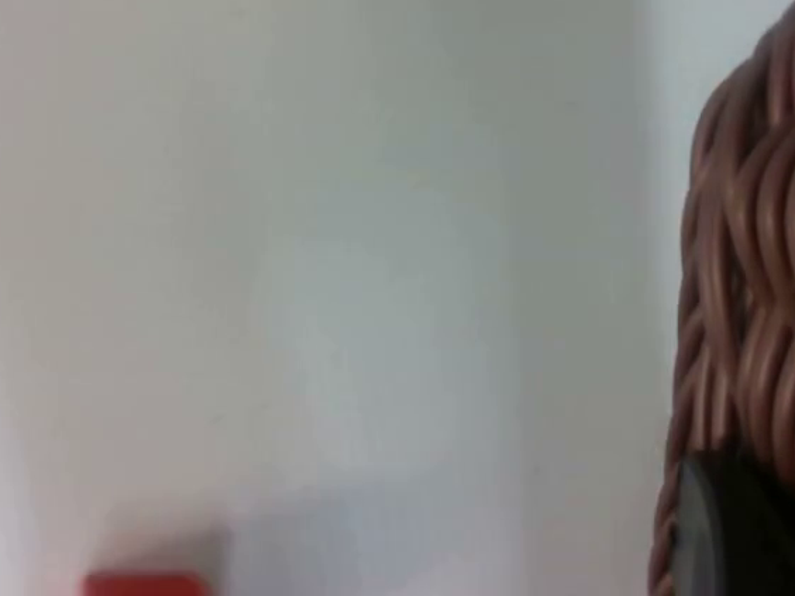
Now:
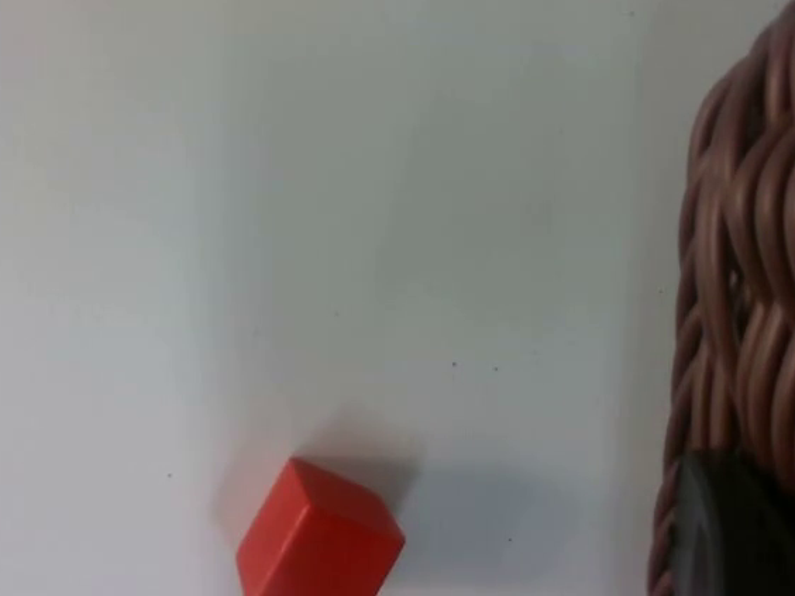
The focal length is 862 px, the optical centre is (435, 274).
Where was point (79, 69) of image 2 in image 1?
out of view
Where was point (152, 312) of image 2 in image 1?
out of view
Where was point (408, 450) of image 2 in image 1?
[212, 516]
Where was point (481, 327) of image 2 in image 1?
[239, 368]
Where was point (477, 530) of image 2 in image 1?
[320, 560]
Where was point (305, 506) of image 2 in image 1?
out of view
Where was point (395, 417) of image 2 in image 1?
[184, 491]
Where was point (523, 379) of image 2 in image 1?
[307, 400]
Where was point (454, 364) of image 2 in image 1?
[226, 414]
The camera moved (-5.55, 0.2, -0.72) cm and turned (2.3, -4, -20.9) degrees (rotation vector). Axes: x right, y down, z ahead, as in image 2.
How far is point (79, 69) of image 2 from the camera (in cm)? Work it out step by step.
In image 1: out of view, so can't triangulate
Depth ~ 19.2 cm
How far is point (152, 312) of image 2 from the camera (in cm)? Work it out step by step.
In image 1: out of view, so can't triangulate
Depth ~ 20.7 cm
